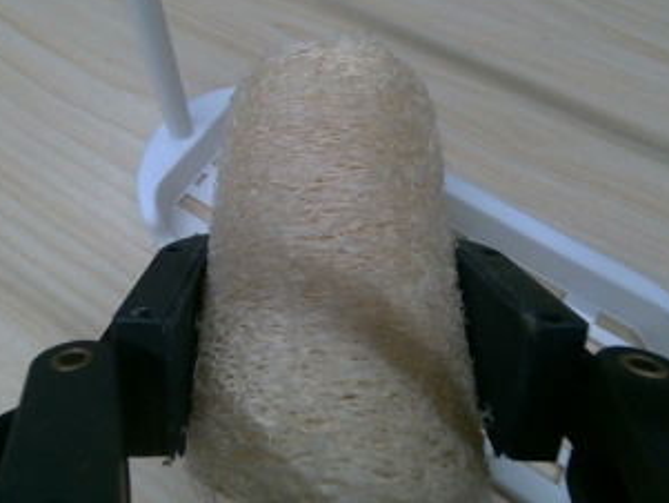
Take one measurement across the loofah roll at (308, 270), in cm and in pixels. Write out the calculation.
Actual size ~ 4.1 cm
Endpoints: (210, 272), (454, 269)
Size in pixels = sqrt((454 - 210)**2 + (272 - 269)**2) = 244 px
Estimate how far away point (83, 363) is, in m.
0.064
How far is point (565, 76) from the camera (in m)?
0.183
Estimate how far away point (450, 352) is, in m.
0.072
